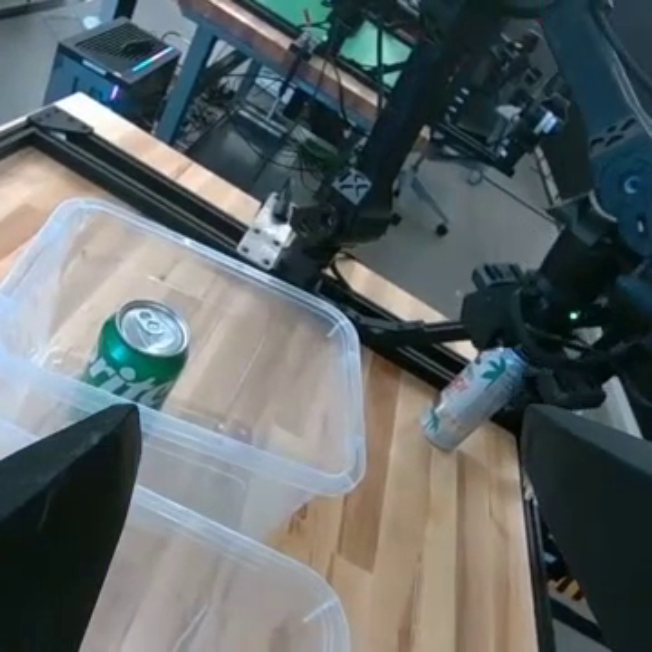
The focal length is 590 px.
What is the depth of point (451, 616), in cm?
52.8
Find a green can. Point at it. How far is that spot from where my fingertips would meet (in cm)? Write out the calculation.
Where the fingertips would meet: at (340, 433), depth ~ 11.0 cm
Green can: at (143, 337), depth ~ 41.4 cm
Ahead = object depth - fingertip depth = 41.4 - 11.0 = 30.4 cm
Right of the fingertips ~ -11.1 cm
Down from the fingertips ~ -1.4 cm
Total distance = sqrt(ahead**2 + right**2 + down**2) = sqrt(30.4**2 + (-11.1)**2 + (-1.4)**2) = 32.4 cm
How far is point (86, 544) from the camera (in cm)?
8.4
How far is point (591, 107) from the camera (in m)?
0.481
